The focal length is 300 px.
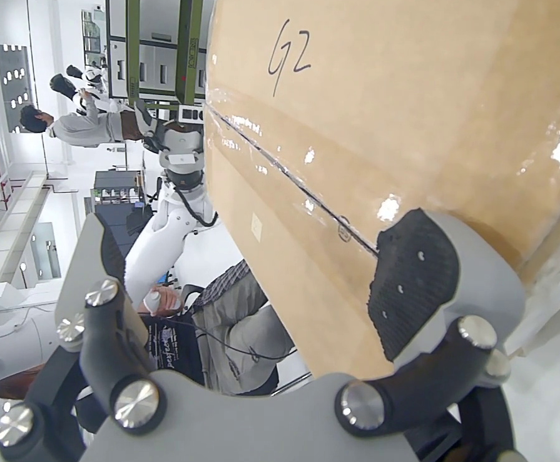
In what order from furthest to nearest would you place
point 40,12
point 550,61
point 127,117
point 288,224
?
1. point 40,12
2. point 127,117
3. point 288,224
4. point 550,61

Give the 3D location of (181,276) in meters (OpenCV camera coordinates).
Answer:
(-1.337, 0.603, 3.995)

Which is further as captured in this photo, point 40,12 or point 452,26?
point 40,12

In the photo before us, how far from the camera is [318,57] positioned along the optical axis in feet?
0.46

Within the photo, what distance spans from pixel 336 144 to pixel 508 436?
0.381ft

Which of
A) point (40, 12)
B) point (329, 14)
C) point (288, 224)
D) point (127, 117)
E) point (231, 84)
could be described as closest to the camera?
point (329, 14)

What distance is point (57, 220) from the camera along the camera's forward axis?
531.6 cm

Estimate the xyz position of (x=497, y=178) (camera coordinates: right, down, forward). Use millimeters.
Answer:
(60, -14, 82)

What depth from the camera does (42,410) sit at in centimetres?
6.4

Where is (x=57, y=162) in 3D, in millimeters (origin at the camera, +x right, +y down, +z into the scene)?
(-4098, -1233, 5051)

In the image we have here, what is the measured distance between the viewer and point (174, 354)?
1046mm

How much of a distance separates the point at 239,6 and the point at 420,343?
27.1cm

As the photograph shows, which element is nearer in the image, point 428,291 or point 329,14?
point 428,291

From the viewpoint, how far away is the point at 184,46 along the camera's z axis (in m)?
1.56

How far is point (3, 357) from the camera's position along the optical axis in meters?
0.49

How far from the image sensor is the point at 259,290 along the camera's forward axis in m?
1.04

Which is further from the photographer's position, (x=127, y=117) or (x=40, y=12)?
(x=40, y=12)

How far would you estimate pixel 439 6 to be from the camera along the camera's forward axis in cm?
8.7

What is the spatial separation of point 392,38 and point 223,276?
3.661ft

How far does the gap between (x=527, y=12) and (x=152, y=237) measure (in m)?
0.57

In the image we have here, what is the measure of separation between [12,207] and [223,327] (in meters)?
6.30

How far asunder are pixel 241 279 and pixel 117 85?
5.047 feet

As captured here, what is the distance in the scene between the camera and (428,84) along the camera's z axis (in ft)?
0.31
